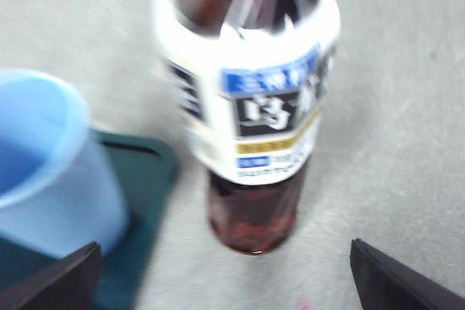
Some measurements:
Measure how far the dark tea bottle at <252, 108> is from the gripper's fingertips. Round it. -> Around 5 cm to the dark tea bottle at <252, 108>.
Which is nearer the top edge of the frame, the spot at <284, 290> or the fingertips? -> The fingertips are closer to the top edge than the spot at <284, 290>.
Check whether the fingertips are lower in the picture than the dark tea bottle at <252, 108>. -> Yes.
